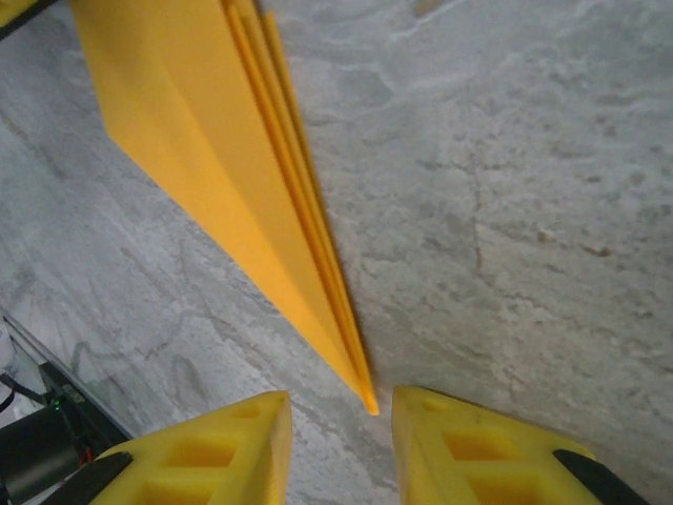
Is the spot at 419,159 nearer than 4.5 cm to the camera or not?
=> no
